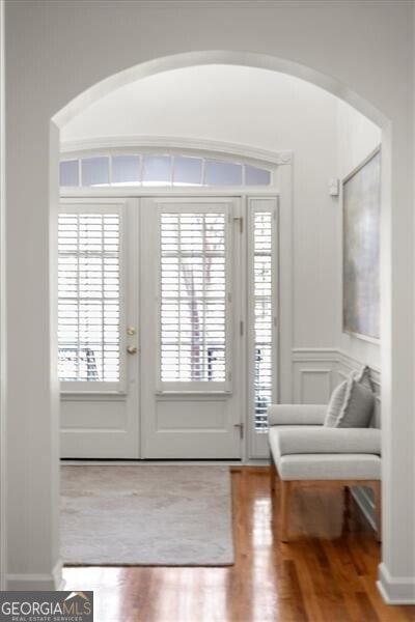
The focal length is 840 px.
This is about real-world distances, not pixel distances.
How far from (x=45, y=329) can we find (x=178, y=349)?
3.16 meters

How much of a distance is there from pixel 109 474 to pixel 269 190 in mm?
2624

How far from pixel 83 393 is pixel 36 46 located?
12.1 ft

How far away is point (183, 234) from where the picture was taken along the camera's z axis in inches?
272

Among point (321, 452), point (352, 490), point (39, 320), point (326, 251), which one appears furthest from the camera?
point (326, 251)

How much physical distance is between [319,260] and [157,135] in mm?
1673

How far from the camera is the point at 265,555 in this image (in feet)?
14.7

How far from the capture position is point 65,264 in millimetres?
6945

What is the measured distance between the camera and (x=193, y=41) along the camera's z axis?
12.4 ft

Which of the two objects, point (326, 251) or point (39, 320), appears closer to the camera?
point (39, 320)

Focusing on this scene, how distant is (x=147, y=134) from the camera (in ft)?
22.5

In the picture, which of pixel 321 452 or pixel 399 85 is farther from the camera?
pixel 321 452

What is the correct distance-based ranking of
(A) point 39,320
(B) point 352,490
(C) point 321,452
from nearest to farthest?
1. (A) point 39,320
2. (C) point 321,452
3. (B) point 352,490

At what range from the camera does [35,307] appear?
379cm

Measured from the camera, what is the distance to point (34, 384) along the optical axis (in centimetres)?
380

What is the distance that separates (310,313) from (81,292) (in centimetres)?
190

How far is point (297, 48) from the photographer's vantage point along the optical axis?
3.79 metres

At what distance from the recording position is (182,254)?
6.92 meters

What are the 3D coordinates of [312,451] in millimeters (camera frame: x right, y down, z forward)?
(603, 805, 4809)

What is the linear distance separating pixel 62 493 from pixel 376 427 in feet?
7.29

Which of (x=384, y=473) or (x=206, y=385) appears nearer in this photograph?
(x=384, y=473)

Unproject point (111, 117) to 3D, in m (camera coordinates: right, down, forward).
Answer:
(-0.79, -1.59, 6.89)

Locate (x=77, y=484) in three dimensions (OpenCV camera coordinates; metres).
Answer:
(-0.95, 1.27, 6.16)
